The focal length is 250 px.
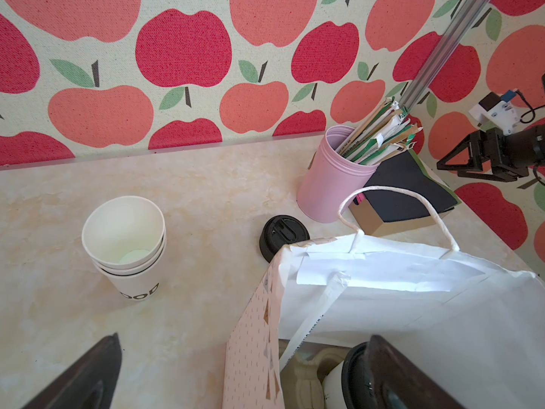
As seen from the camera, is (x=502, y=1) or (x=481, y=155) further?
(x=502, y=1)

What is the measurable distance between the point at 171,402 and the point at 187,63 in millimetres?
529

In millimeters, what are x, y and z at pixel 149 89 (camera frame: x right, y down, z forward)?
(-249, -218, 484)

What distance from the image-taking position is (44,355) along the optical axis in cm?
29.5

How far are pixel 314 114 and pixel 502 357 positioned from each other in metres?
0.630

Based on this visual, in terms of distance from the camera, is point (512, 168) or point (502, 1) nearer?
point (512, 168)

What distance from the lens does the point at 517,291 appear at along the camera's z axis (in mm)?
231

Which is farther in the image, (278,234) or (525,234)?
(525,234)

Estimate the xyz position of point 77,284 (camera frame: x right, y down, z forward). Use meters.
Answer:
(-0.295, 0.113, 0.352)

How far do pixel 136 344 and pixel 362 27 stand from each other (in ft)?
2.459

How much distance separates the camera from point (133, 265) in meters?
0.267

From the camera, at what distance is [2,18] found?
31.6 cm

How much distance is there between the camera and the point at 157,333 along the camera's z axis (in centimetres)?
34.9

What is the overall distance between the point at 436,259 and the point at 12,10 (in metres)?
0.591

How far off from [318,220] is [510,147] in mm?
337

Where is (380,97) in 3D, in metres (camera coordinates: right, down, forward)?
(0.326, -0.310, 0.830)

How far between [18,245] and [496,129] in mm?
822

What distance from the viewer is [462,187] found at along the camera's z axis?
0.801 meters

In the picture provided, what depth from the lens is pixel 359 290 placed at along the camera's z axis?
0.241 metres

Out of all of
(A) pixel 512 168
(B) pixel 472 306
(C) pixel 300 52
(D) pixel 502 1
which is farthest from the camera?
(D) pixel 502 1

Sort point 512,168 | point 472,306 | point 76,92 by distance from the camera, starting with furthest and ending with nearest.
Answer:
point 512,168
point 76,92
point 472,306

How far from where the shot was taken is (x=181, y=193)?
501 millimetres

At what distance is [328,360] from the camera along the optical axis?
0.362 meters
